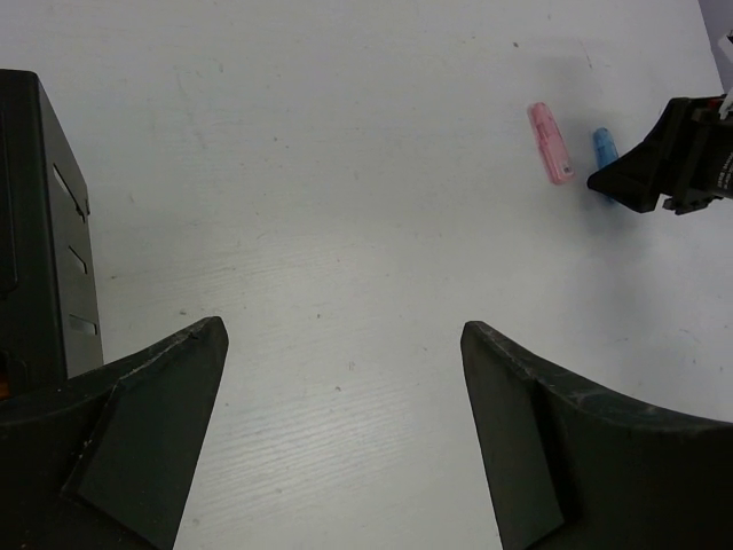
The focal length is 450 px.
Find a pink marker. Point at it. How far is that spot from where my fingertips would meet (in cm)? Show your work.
Where the fingertips would meet: pixel (341, 330), depth: about 14.9 cm
Pink marker: pixel (551, 143), depth: about 45.0 cm
Forward = object depth - fingertip depth = 45.0 - 14.9 = 30.1 cm
Right of the fingertips: about 20.0 cm
Down from the fingertips: about -15.3 cm
Straight-line distance = sqrt(forward^2 + right^2 + down^2) = sqrt(30.1^2 + 20.0^2 + (-15.3)^2) = 39.2 cm
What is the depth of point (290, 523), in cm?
30.5
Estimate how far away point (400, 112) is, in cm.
39.3
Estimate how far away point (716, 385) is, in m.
0.52
